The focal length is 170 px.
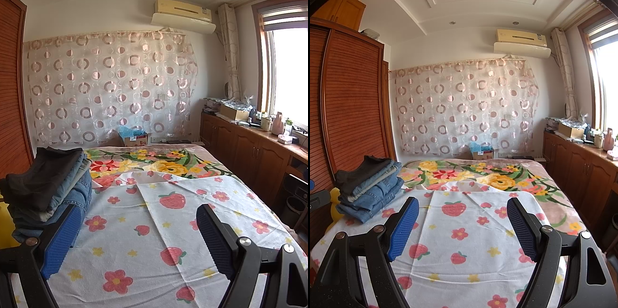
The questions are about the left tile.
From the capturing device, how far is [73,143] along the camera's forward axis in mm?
2088

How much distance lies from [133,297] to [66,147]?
2216 mm

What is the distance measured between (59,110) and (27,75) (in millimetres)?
706

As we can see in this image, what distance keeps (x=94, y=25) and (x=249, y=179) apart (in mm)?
2598

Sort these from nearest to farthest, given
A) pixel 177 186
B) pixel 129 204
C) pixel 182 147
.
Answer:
pixel 129 204 → pixel 177 186 → pixel 182 147

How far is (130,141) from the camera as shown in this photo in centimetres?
202.2

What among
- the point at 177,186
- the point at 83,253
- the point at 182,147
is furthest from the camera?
the point at 182,147

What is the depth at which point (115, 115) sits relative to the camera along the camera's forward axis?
6.957 ft

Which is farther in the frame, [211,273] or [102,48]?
[102,48]

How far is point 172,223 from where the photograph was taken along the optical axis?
39.1 centimetres

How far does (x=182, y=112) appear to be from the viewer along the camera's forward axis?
7.603 ft

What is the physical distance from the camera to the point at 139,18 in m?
1.734

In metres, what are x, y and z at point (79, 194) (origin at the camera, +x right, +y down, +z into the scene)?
(-0.172, 0.095, 0.362)

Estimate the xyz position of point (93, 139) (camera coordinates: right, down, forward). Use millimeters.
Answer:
(-794, -202, 2137)

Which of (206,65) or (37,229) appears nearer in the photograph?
(37,229)

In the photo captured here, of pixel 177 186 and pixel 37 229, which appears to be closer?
pixel 37 229

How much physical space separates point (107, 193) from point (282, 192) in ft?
5.192

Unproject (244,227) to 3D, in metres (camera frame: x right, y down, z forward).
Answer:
(0.240, 0.184, 0.371)

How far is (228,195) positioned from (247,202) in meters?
0.069

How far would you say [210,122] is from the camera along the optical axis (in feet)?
7.237

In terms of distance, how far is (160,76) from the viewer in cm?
208.3

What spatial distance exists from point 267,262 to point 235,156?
1.969m

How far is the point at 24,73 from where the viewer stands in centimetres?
156.3
